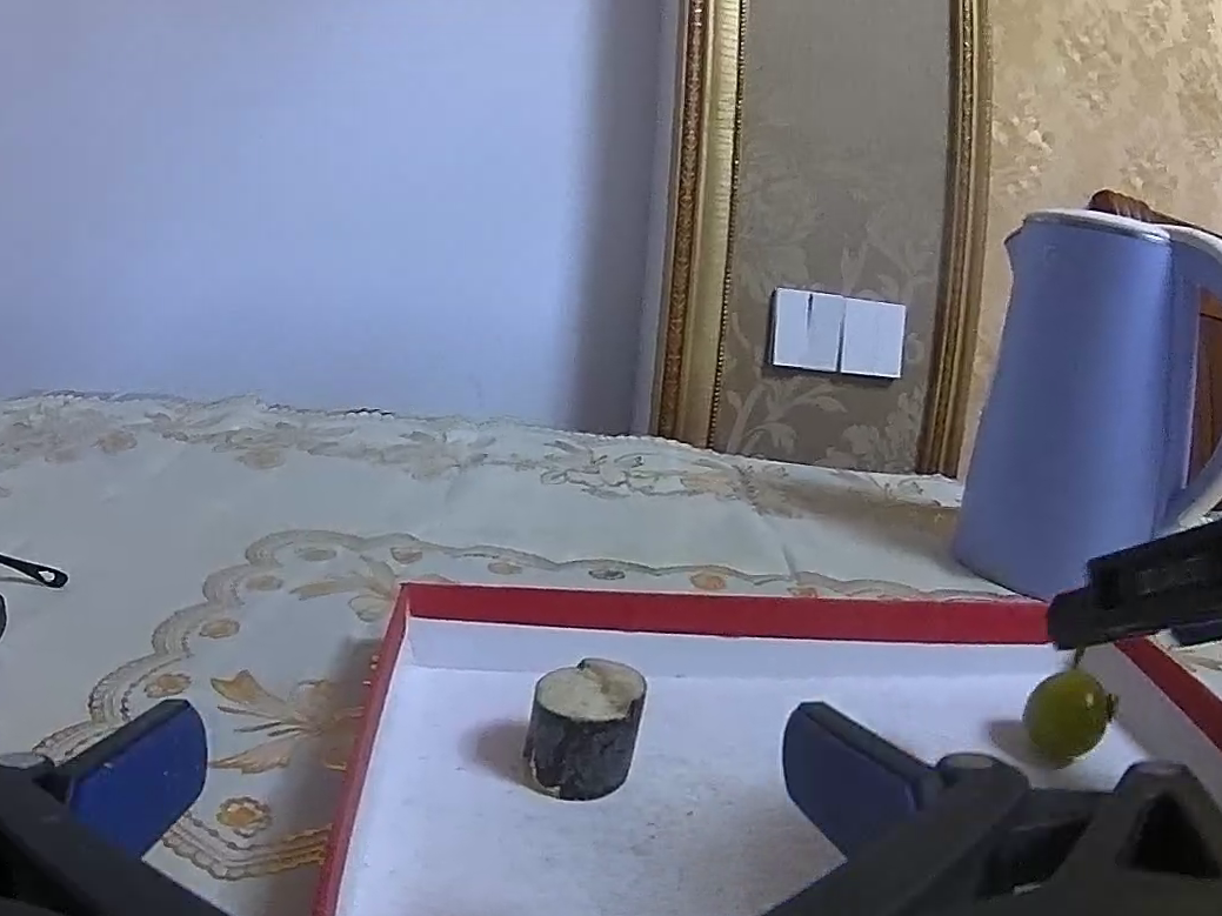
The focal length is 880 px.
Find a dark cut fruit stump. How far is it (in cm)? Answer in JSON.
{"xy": [583, 734], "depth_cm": 25.3}
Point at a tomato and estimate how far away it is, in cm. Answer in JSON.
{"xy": [1066, 716], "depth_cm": 27.0}
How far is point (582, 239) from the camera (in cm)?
101.7
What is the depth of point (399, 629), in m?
0.314
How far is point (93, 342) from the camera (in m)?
1.008
